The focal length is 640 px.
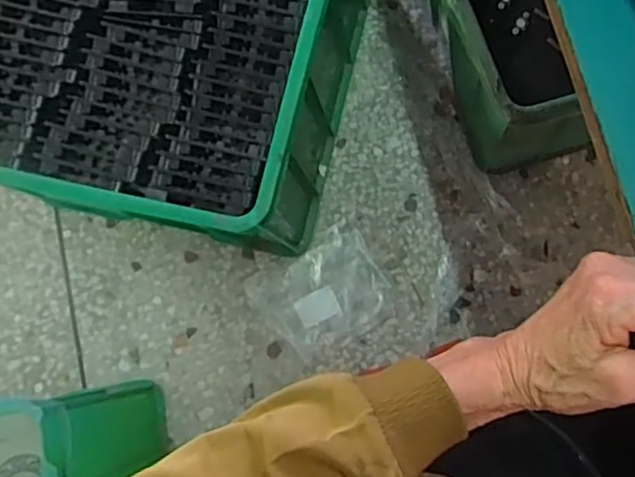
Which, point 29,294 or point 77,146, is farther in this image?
point 29,294

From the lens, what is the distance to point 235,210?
823 millimetres

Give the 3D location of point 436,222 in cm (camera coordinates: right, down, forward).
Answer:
(21.4, -3.0, 112.2)

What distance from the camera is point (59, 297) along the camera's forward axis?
1200 millimetres

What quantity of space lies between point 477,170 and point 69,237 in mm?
735

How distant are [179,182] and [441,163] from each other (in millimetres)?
503

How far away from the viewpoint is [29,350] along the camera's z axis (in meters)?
1.198

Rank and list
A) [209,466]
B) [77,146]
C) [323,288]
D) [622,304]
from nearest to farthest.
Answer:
[622,304] < [209,466] < [77,146] < [323,288]

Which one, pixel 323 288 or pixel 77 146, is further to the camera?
pixel 323 288

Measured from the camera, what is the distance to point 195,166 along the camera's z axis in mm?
844

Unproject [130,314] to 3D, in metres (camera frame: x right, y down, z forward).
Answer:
(-0.314, 0.127, 1.179)

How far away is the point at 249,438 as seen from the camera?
0.330 meters

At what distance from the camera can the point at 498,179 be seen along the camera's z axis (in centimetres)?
112.9

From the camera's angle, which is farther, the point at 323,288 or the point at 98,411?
the point at 323,288

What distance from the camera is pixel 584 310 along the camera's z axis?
0.943 ft

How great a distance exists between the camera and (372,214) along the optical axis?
3.736 ft

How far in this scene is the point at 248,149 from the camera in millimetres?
833

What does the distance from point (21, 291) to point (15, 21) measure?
1.640 feet

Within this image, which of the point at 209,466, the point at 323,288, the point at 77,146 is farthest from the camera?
the point at 323,288

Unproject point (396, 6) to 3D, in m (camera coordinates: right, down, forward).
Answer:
(0.155, -0.455, 1.208)

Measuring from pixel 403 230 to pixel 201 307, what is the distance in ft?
1.231

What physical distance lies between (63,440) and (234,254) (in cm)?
42.9

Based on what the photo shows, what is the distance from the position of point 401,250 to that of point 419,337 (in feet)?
0.498
